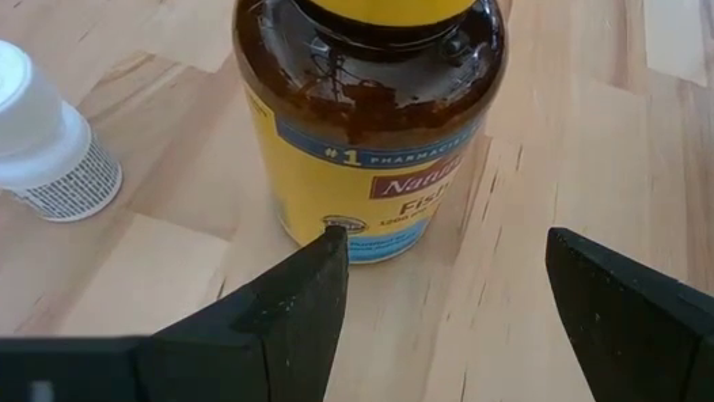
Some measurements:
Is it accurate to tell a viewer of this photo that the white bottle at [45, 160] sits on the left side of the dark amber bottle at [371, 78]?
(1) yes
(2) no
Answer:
(1)
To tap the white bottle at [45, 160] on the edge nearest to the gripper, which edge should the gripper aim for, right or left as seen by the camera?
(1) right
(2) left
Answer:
(1)
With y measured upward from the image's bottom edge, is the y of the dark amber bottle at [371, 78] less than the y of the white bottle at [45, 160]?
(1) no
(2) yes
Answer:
(1)
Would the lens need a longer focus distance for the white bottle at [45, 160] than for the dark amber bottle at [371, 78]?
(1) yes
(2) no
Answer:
(1)
